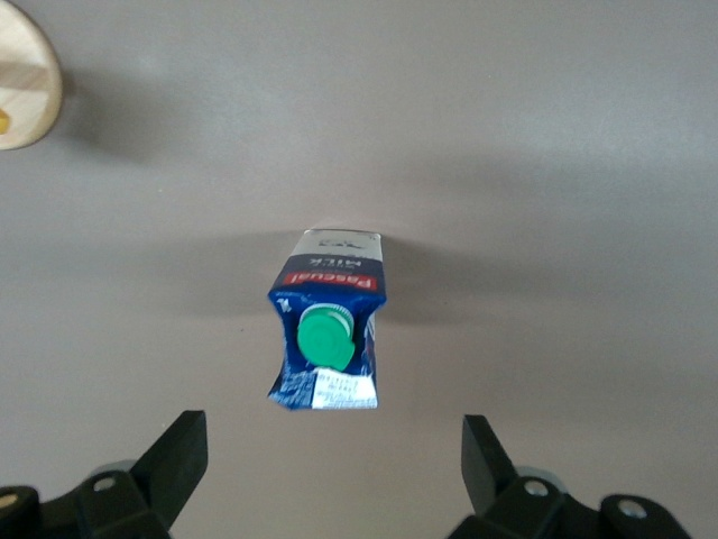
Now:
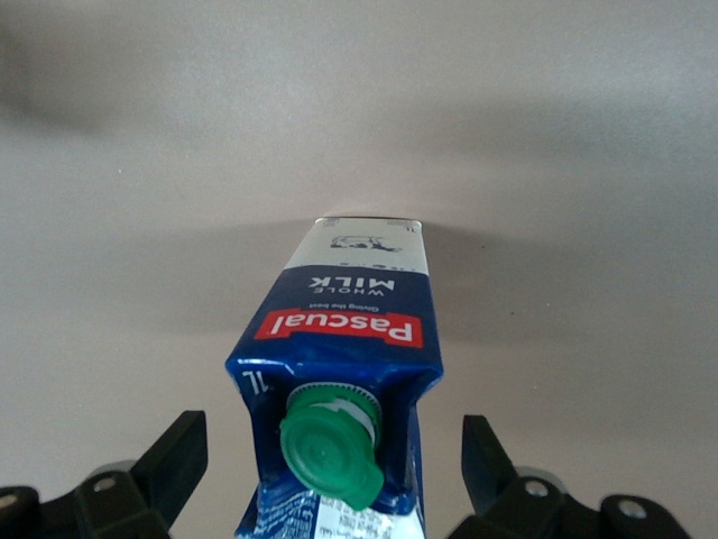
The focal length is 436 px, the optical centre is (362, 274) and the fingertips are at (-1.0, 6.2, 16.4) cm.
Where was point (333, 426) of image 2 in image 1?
[328, 324]
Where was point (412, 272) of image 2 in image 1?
[372, 259]
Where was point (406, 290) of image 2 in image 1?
[368, 266]
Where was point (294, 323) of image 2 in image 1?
[304, 277]
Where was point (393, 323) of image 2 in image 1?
[360, 279]
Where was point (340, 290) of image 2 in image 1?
[328, 265]
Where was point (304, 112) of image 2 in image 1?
[300, 155]
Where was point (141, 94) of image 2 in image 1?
[182, 137]
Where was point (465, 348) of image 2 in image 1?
[411, 327]
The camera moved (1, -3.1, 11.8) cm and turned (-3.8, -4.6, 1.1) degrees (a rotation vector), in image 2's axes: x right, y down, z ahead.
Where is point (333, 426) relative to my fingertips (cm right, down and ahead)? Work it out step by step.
Match in image 1: (328, 324)
Lens distortion: small
Without the rotation = (328, 324) rotated by (3.8, 4.6, -1.1) degrees = (364, 295)
Shift in y = 295 - 426 = -131 px
Pixels from centre = 295 - 274 = 21 px
Depth = (focal length * move down - pixels from centre * move ahead) / shift = (436 * (-3.1) - 21 * 11.8) / (-131) = (-1351.6 - 247.8) / (-131) = -1599.4 / (-131) = 12.2 cm
Right of the camera = (x - centre x) * depth / focal length = (333 - 362) * 12.2 / 436 = -0.8 cm
Down from the camera = (y - centre y) * depth / focal length = (426 - 274) * 12.2 / 436 = 4.3 cm
Offset = (right, down, depth) - fingertips = (-0.8, 4.3, 12.2) - (-1.0, 6.2, 16.4) = (0.2, -1.9, -4.2) cm
If I closed now, would that point be between the fingertips? no
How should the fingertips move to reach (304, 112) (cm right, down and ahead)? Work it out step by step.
Match in image 1: (300, 155)
Lens distortion: small
Without the rotation = (300, 155) rotated by (3.8, 4.6, -1.1) degrees = (332, 125)
Shift in x = 332 - 304 = 28 px
Pixels from centre = 332 - 362 = -30 px
Depth = (focal length * move right - pixels from centre * move ahead) / shift = (436 * 1 - (-30) * 11.8) / 28 = (436 - (-354)) / 28 = 790 / 28 = 28.2 cm
Right of the camera = (x - centre x) * depth / focal length = (304 - 362) * 28.2 / 436 = -3.8 cm
Down from the camera = (y - centre y) * depth / focal length = (112 - 274) * 28.2 / 436 = -10.5 cm
Offset = (right, down, depth) - fingertips = (-3.8, -10.5, 28.2) - (-1.0, 6.2, 16.4) = (-2.8, -16.7, 11.8) cm
If I closed now, would that point be between the fingertips? no
